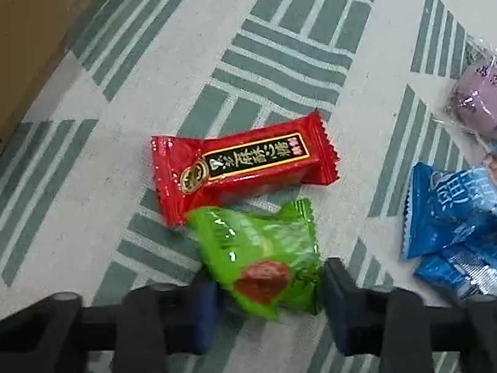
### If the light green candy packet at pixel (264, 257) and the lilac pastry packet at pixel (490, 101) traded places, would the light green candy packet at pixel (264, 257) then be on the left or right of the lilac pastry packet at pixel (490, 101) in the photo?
right

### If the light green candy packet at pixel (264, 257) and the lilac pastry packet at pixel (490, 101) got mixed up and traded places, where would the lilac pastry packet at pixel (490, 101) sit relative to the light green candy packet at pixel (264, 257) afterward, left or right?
left

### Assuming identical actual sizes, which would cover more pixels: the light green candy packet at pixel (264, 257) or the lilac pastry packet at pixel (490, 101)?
the light green candy packet

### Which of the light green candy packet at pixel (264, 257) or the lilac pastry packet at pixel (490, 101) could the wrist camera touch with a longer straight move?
the lilac pastry packet

